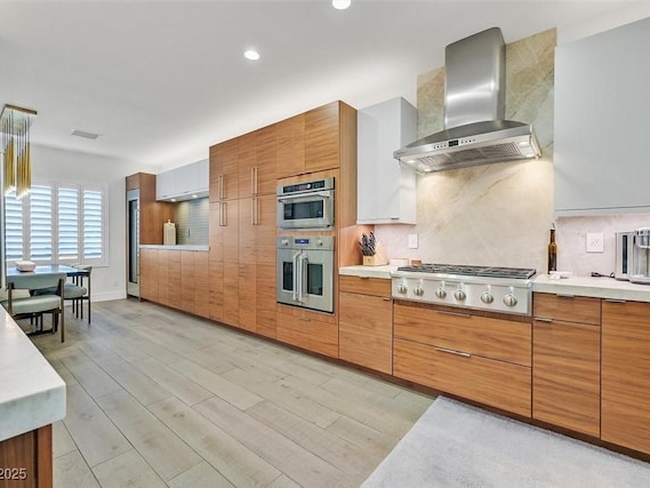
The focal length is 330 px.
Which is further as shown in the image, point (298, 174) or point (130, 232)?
point (130, 232)

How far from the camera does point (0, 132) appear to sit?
432cm

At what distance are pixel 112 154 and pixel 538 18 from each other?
6434 mm

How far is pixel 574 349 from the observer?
1803 millimetres

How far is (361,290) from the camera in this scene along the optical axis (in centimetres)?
271

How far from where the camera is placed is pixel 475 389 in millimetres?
2116

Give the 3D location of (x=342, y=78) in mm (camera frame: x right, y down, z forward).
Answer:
(165, -1588, 3149)

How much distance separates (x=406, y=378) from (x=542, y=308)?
1.06m

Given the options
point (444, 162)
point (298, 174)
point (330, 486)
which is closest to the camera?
point (330, 486)

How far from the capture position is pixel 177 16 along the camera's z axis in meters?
2.28

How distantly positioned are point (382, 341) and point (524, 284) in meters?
1.11

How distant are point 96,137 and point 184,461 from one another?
16.5 feet

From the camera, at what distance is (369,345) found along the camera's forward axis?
265 centimetres

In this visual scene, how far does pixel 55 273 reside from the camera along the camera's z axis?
140 inches

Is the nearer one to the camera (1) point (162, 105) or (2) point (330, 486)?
(2) point (330, 486)

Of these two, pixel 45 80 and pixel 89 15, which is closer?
pixel 89 15

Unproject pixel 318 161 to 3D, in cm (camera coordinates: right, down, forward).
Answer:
(-6, -76, 302)

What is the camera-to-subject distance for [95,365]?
2.91m

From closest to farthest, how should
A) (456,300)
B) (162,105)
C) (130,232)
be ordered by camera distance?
(456,300) < (162,105) < (130,232)

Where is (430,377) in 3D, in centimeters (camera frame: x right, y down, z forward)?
(74, 94, 231)

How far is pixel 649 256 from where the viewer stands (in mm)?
1860

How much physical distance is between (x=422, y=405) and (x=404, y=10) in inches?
105

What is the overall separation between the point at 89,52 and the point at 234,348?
2899 millimetres
